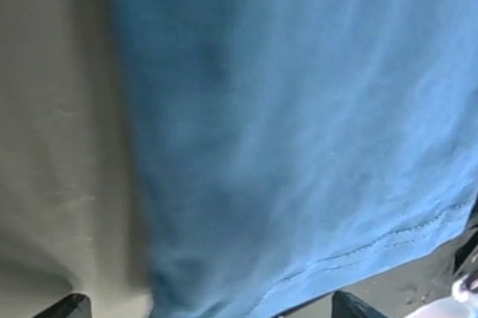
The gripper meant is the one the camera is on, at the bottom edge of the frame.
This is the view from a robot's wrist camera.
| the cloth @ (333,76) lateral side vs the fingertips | right |
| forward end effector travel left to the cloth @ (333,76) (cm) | 2 |
